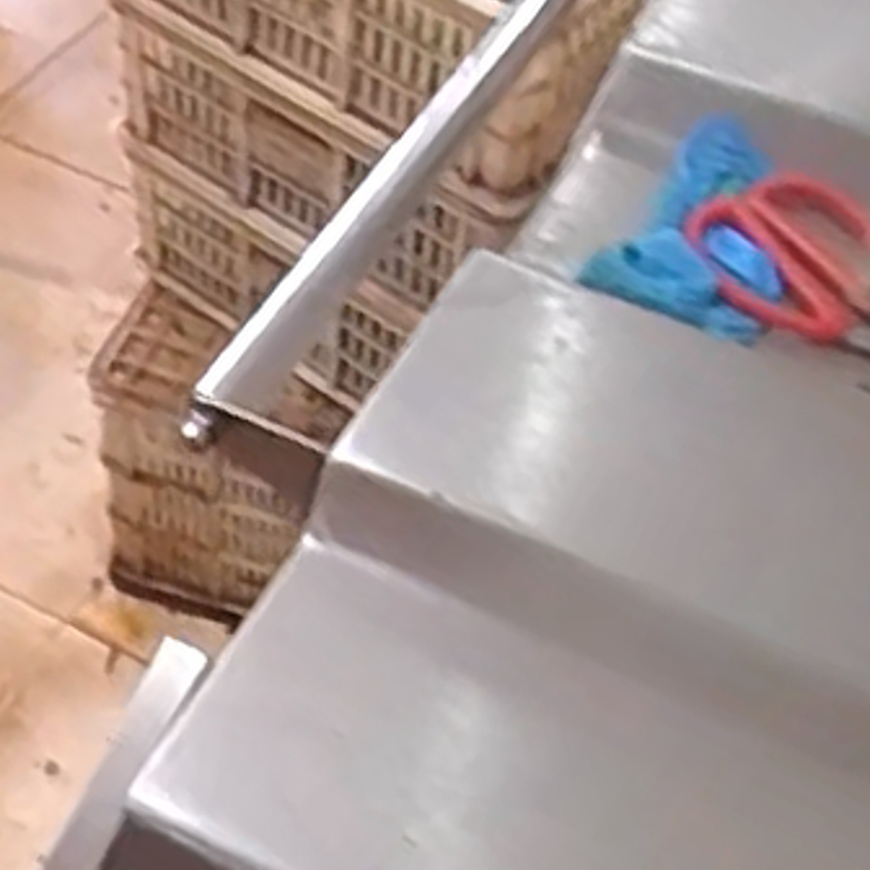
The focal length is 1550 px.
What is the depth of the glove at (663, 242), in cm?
65.8
